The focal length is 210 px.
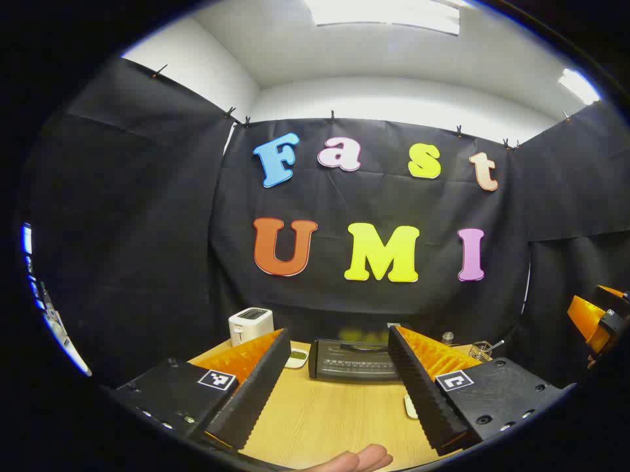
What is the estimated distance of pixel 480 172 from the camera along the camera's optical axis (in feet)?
2.80

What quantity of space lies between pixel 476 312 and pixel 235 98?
85.21 inches

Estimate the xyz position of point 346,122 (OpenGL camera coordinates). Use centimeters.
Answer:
(16.2, 75.3, -105.3)

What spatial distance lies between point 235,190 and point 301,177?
1.169 feet

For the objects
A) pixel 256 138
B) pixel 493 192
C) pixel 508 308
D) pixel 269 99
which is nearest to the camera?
pixel 508 308

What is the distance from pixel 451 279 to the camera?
802 mm

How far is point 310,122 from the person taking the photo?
1.09 meters

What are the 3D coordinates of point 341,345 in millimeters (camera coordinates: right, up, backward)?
(65, -350, -515)

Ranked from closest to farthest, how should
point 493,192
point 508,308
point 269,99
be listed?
point 508,308, point 493,192, point 269,99

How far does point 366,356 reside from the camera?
55.8cm

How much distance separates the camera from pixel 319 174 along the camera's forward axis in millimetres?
1021

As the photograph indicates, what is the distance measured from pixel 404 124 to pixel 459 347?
1.42m

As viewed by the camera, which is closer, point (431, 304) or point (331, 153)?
point (431, 304)

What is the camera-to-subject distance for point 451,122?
1.02m

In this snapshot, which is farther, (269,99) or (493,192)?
(269,99)

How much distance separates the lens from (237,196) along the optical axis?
3.357 feet

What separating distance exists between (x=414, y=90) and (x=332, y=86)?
674 mm

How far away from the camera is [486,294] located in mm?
718

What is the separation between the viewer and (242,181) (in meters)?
1.04

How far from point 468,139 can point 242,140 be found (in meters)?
1.39

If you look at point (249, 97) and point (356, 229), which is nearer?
point (356, 229)

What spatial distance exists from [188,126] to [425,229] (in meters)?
1.36

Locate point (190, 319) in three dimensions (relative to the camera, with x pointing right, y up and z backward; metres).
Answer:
(-0.633, -0.455, -0.830)
